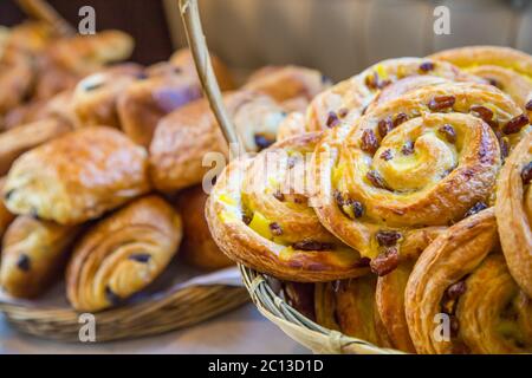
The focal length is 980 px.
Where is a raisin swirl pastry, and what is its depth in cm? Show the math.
Position in the image: (413, 168)
Edges: (328, 227), (510, 99)
Span in the image = sqrt((510 - 328)^2 + (227 - 99)^2) = 223 px
Real span ≈ 11.0 cm
Distance from the camera = focal length * real span / span in the image = 980 * 11.0 / 223 = 48.3 cm
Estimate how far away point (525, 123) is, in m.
0.48
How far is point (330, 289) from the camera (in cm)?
52.6
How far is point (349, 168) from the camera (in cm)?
49.4
